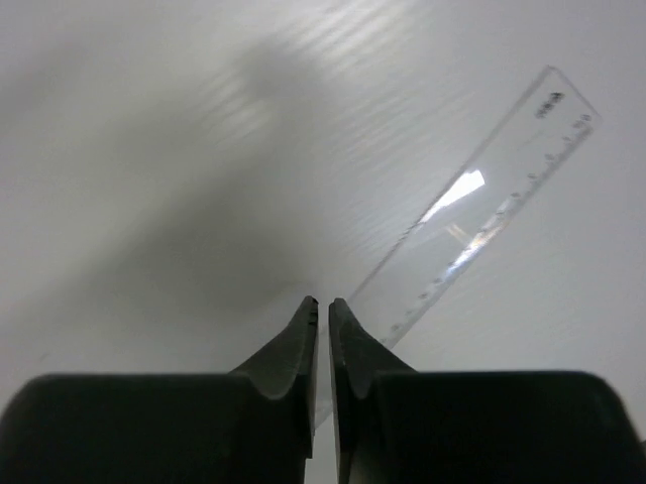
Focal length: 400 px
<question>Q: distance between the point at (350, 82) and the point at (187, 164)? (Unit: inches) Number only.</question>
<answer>2.7</answer>
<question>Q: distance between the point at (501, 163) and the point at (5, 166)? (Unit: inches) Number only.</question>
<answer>7.6</answer>
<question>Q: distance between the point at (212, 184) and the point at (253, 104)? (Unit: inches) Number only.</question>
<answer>1.4</answer>
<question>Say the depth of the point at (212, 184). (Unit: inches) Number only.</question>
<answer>6.1</answer>
